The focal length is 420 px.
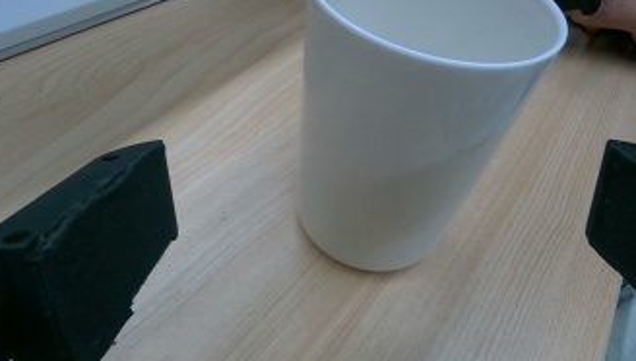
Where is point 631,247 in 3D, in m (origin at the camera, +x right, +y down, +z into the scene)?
(0.056, 0.012, 0.071)

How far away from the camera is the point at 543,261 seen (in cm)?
18.0

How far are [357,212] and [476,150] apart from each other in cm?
4.5

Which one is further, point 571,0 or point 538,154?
point 571,0

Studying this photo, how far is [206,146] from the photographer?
0.676ft

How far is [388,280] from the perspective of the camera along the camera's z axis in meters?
0.167

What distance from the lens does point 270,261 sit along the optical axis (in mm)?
169

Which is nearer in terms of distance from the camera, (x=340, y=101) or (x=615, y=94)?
(x=340, y=101)

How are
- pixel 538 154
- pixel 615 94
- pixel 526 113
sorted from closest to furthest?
pixel 538 154 < pixel 526 113 < pixel 615 94

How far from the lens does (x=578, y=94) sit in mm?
273

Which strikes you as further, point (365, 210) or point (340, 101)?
point (365, 210)

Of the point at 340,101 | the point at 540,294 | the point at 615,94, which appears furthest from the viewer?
the point at 615,94

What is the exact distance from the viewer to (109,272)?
2.72 inches

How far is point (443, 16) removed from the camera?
14.6 centimetres

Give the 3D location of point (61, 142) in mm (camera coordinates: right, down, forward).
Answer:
(-116, -17, 198)

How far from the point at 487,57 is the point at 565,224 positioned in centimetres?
10.4

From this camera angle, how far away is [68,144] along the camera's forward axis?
0.651ft

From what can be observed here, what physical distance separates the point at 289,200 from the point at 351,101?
86 millimetres

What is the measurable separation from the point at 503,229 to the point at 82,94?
0.716 feet

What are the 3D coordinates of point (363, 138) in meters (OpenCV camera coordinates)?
(0.013, -0.012, 0.119)

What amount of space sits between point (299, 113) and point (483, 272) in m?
0.123

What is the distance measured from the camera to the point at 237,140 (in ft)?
0.691
